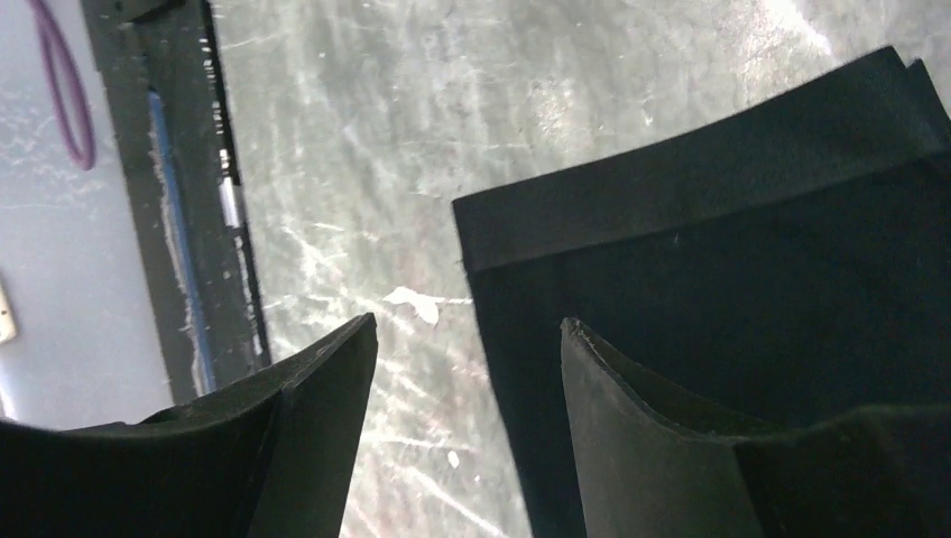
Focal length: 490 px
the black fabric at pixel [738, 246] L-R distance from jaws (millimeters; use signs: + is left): -92
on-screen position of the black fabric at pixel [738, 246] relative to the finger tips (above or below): above
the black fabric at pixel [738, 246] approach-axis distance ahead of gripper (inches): 1.2
